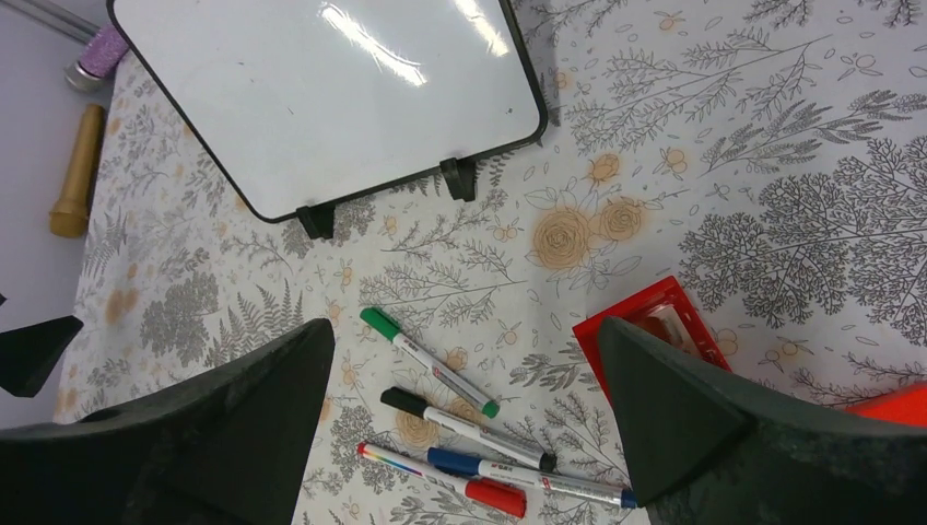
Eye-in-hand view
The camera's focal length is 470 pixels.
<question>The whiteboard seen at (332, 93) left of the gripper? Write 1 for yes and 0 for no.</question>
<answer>1</answer>
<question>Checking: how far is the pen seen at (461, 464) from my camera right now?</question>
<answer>322mm</answer>
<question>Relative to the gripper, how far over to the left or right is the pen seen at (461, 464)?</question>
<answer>left: 3mm</answer>
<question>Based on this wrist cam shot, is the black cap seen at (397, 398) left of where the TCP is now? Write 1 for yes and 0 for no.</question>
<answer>1</answer>
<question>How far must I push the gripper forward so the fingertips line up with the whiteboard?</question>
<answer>243mm</answer>
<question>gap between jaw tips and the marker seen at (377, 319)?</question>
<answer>245mm</answer>
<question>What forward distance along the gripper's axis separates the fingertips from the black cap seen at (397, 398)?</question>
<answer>71mm</answer>
